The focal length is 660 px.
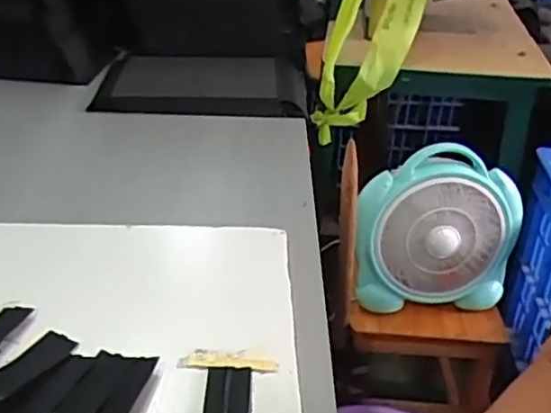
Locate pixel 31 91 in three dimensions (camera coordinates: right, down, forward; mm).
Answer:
(-345, -163, 911)

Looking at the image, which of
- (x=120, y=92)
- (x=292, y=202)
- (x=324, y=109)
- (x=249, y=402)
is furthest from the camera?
(x=292, y=202)

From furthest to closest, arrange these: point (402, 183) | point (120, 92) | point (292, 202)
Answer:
point (292, 202)
point (402, 183)
point (120, 92)

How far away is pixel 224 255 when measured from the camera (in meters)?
0.64

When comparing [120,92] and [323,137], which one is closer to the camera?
[120,92]

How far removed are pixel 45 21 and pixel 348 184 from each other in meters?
0.47

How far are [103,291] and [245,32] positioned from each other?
61.3cm

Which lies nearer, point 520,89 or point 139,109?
point 139,109

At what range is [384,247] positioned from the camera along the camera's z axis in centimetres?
98.5

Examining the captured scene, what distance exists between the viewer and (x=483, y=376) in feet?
3.31

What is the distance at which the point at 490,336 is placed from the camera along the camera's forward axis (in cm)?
98.2

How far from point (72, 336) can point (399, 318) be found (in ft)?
1.67

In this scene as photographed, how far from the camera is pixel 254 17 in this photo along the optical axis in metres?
1.08

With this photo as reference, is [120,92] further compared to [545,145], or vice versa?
[545,145]

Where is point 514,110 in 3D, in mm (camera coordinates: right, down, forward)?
(362, -147, 1042)

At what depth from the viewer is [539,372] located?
0.41 metres

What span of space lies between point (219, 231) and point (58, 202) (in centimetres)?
50.4

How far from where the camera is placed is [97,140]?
911 millimetres

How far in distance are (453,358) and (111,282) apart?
57.3 centimetres

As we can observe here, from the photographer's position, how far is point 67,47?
3.234ft

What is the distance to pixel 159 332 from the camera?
667 mm

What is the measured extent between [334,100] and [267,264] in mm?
437

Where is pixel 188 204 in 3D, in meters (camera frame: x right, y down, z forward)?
(-0.143, -0.003, 1.082)
